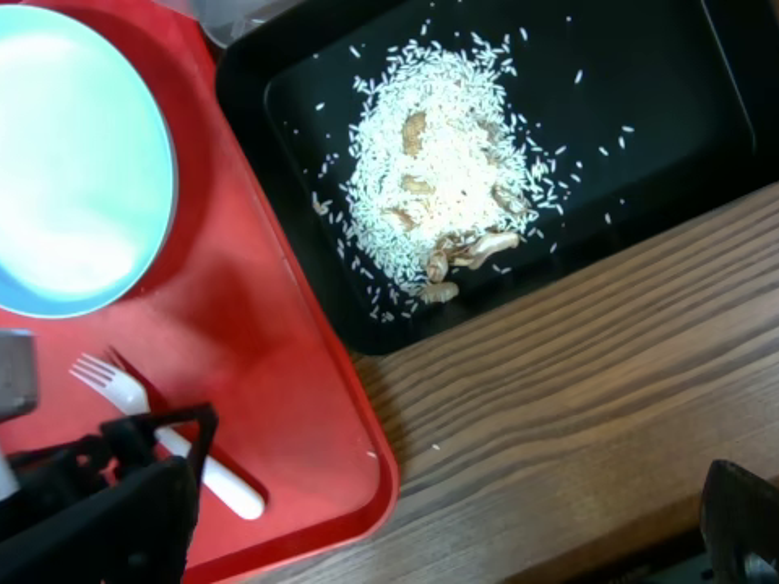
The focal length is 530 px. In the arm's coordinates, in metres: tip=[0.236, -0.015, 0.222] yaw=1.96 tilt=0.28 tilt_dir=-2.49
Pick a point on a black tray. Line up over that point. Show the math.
Black tray: at (692, 80)
Where the gripper would land: (478, 291)
Gap right in the image: about 0.116 m
Gap up in the image: about 0.120 m
Image right, in the arm's axes = (cos(yaw), sin(yaw)) = (cos(1.96), sin(1.96)) = (-0.379, 0.925)
Image up, in the arm's axes = (-sin(yaw), cos(yaw)) = (-0.925, -0.379)
Move = gap right * image right + gap up * image up = 0.116 * (-0.379, 0.925) + 0.120 * (-0.925, -0.379) = (-0.155, 0.062) m
Goal = tip + move = (0.236, -0.015) + (-0.155, 0.062) = (0.081, 0.047) m
Distance to move = sqrt((-0.155)^2 + 0.062^2) = 0.167 m
Lined up before the move (within 0.02 m)? 0.167 >= 0.02, so no
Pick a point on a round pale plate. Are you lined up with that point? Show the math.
Round pale plate: at (54, 156)
Where the gripper would land: (478, 291)
Gap right in the image: about -0.270 m
Gap up in the image: about 0.080 m
Image right, in the arm's axes = (cos(yaw), sin(yaw)) = (cos(1.96), sin(1.96)) = (-0.379, 0.925)
Image up, in the arm's axes = (-sin(yaw), cos(yaw)) = (-0.925, -0.379)
Move = gap right * image right + gap up * image up = -0.270 * (-0.379, 0.925) + 0.080 * (-0.925, -0.379) = (0.028, -0.280) m
Goal = tip + move = (0.236, -0.015) + (0.028, -0.280) = (0.264, -0.295) m
Distance to move = sqrt(0.028^2 + (-0.280)^2) = 0.281 m
Lined up (within 0.02 m)? 0.281 >= 0.02, so no
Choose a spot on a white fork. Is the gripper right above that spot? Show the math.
White fork: at (101, 375)
Where the gripper would land: (478, 291)
Gap right in the image: about -0.255 m
Gap up in the image: about -0.064 m
Image right, in the arm's axes = (cos(yaw), sin(yaw)) = (cos(1.96), sin(1.96)) = (-0.379, 0.925)
Image up, in the arm's axes = (-sin(yaw), cos(yaw)) = (-0.925, -0.379)
Move = gap right * image right + gap up * image up = -0.255 * (-0.379, 0.925) + (-0.064) * (-0.925, -0.379) = (0.156, -0.212) m
Goal = tip + move = (0.236, -0.015) + (0.156, -0.212) = (0.392, -0.227) m
Distance to move = sqrt(0.156^2 + (-0.212)^2) = 0.263 m
Lined up (within 0.02 m)? 0.263 >= 0.02, so no
